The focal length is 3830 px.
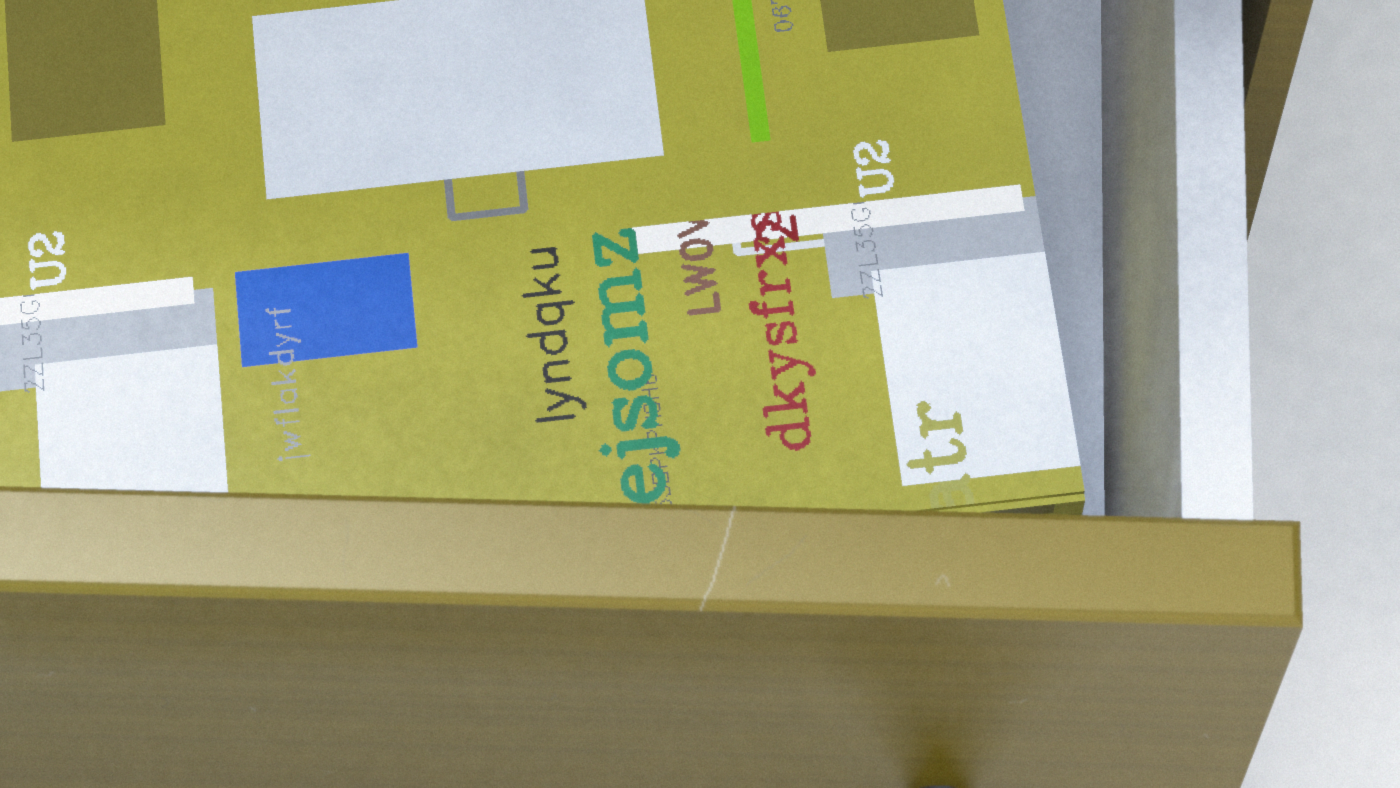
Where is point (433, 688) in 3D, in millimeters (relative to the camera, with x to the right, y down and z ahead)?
(-30, 33, 432)

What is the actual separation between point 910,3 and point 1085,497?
76 millimetres

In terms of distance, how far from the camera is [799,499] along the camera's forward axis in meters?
0.53

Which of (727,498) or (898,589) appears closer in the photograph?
(898,589)

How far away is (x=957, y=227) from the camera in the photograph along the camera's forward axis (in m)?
0.54

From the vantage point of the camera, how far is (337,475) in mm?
530

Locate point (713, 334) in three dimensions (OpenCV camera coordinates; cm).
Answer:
(0.2, -0.8, 53.8)

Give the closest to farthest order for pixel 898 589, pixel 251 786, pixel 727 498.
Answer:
pixel 898 589 < pixel 251 786 < pixel 727 498

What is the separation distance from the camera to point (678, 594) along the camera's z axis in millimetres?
405

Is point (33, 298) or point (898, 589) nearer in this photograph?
point (898, 589)

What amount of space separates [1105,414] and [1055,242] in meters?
0.03

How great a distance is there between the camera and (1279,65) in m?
0.48

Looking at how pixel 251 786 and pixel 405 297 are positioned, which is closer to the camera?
pixel 251 786

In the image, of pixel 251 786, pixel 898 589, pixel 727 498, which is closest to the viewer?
pixel 898 589

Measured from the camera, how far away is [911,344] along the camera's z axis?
0.54 metres

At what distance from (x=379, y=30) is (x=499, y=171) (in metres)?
0.03

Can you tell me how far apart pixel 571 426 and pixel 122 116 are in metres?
0.08

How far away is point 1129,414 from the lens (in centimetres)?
50.8

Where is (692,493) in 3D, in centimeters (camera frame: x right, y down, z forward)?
(-0.1, 1.4, 52.8)

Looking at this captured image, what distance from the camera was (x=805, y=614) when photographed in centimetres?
40.5

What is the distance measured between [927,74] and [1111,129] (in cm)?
2.8

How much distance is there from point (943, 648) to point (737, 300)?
0.13 meters

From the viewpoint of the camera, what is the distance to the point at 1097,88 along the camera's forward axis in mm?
572
